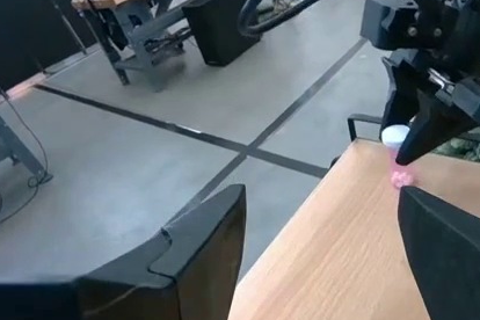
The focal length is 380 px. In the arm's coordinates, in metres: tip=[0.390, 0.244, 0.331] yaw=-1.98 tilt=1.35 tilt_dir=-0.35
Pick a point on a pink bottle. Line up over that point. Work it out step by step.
Pink bottle: pixel (394, 131)
Going straight down, the gripper lands: below the image
Gap right in the image ~ 0.049 m
Gap up in the image ~ 0.210 m
Image right, in the arm's axes = (cos(yaw), sin(yaw)) = (cos(-1.98), sin(-1.98)) = (-0.398, -0.917)
Image up, in the arm's axes = (-sin(yaw), cos(yaw)) = (0.917, -0.398)
Move = gap right * image right + gap up * image up = 0.049 * (-0.398, -0.917) + 0.210 * (0.917, -0.398) = (0.173, -0.129) m
New position = tip + move = (0.390, 0.244) + (0.173, -0.129) = (0.563, 0.115) m
Distance to move = sqrt(0.173**2 + (-0.129)**2) = 0.216 m
Already lined up (within 0.02 m)? 0.216 >= 0.02, so no
